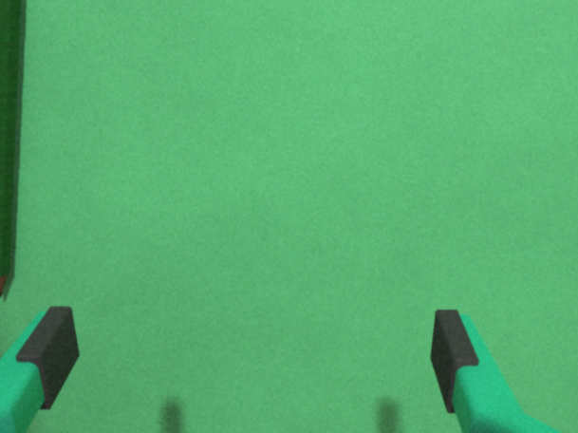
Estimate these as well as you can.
pre-approach end effector alignment for the pencil at pixel column 5, row 126 - left: 10 centimeters / up: 2 centimeters
forward reach from the jaw tips to the pencil at pixel column 5, row 126 - 10 centimeters
